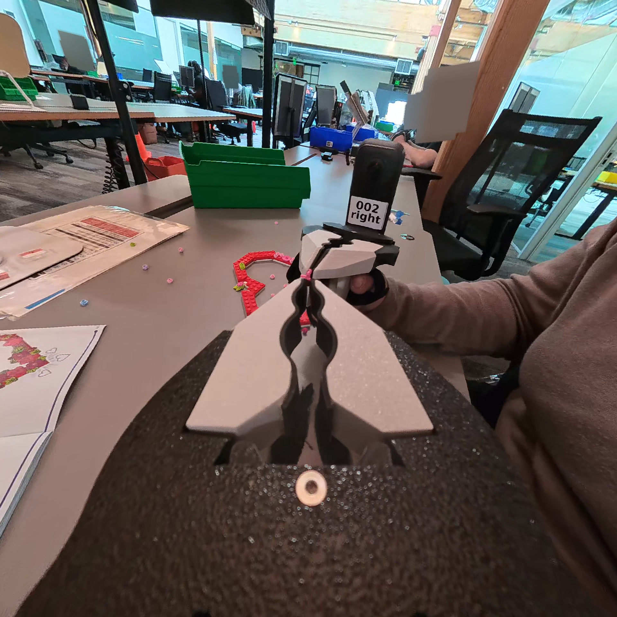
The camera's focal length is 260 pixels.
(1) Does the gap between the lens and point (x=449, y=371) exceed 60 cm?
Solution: No.
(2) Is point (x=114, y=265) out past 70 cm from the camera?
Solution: No.
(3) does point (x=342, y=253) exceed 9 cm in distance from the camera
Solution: Yes.
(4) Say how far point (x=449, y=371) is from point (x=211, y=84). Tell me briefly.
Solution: approx 533.7 cm
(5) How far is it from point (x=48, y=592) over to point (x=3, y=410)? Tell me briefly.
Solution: Straight line: 26.9 cm.
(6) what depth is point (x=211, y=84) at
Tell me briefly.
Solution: Roughly 397.7 cm from the viewpoint.
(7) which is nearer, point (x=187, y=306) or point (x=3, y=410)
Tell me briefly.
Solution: Should be point (x=3, y=410).
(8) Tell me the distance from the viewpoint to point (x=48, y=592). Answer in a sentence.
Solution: Point (x=48, y=592) sits about 4.1 cm away.
